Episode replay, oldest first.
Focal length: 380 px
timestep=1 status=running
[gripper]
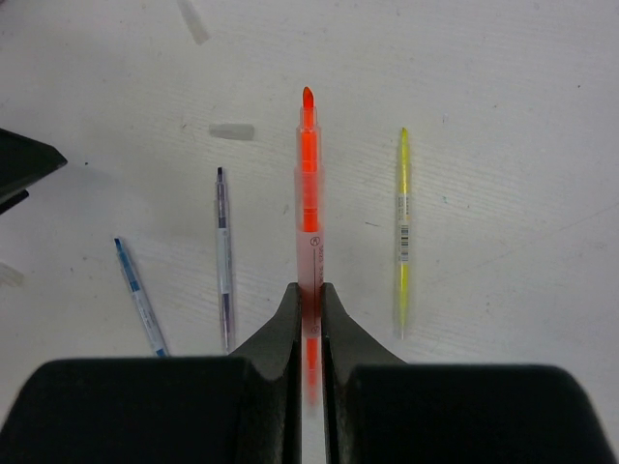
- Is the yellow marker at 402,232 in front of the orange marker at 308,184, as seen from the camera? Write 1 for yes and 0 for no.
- 0
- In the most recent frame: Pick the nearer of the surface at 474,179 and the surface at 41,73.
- The surface at 474,179 is closest.
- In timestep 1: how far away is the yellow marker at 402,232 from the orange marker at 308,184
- I'd say 0.153 m.
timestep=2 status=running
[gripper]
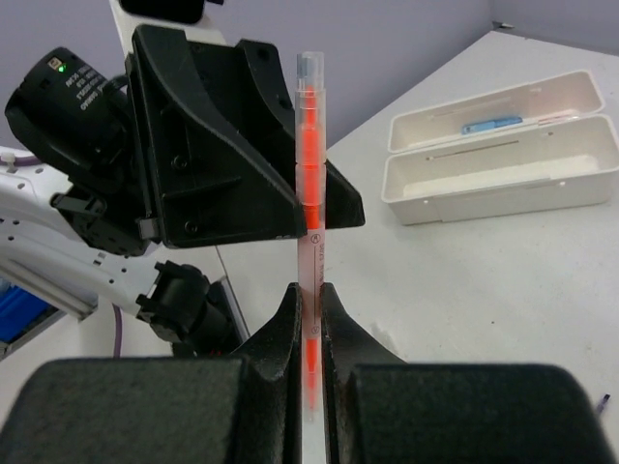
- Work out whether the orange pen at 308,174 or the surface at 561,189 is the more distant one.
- The surface at 561,189.
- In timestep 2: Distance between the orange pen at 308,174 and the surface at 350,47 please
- ~0.678 m
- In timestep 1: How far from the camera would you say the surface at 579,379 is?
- 0.253 m.
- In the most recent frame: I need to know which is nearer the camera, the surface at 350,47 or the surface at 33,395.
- Going with the surface at 33,395.
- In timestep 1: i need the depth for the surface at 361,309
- Looks like 0.272 m.
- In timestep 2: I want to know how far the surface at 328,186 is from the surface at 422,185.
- approx 0.461 m
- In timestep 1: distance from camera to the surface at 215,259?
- Approximately 0.287 m.
